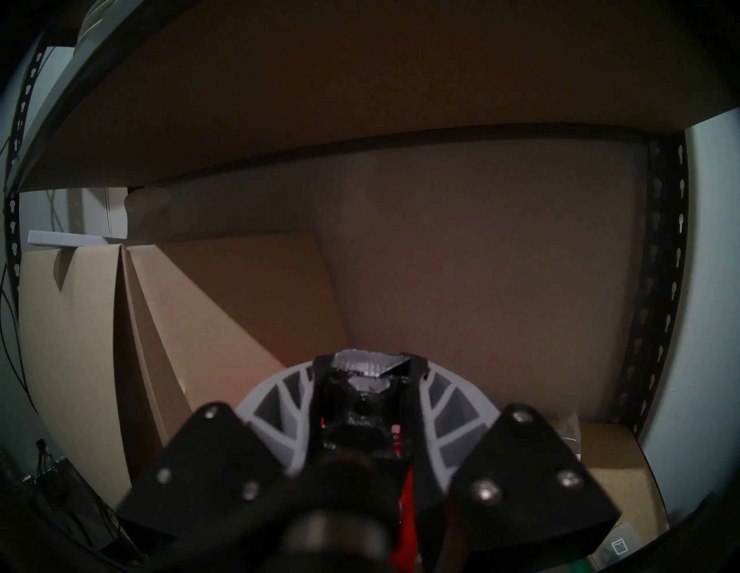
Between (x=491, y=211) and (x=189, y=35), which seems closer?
(x=189, y=35)

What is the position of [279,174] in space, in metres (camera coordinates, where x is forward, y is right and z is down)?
(0.427, -0.138, -0.173)

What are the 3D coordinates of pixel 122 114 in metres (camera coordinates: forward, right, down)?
(0.179, -0.197, -0.137)

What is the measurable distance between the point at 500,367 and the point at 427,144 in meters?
0.31

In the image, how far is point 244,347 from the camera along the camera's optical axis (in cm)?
23.8

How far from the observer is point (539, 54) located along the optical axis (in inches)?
5.48

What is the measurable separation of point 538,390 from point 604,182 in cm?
27.9

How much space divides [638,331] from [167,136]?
585 mm

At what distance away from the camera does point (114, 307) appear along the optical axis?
0.17 m

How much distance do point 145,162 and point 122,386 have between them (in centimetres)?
34.0

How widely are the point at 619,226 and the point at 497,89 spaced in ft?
0.75

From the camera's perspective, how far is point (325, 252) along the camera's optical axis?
43.3 cm

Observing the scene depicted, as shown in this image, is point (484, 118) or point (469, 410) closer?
point (469, 410)

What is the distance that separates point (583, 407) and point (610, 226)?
9.53 inches

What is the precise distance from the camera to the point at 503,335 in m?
0.36

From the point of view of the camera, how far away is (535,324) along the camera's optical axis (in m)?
0.35

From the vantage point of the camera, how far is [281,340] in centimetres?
28.2

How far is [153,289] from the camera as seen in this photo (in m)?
0.18

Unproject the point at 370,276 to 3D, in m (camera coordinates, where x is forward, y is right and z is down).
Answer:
(0.417, 0.004, -0.012)

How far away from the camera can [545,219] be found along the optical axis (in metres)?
0.32

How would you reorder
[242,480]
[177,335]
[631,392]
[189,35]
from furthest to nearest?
[631,392] → [177,335] → [189,35] → [242,480]

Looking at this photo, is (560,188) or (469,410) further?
(560,188)

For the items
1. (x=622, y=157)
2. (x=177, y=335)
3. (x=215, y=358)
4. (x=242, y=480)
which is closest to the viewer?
(x=242, y=480)
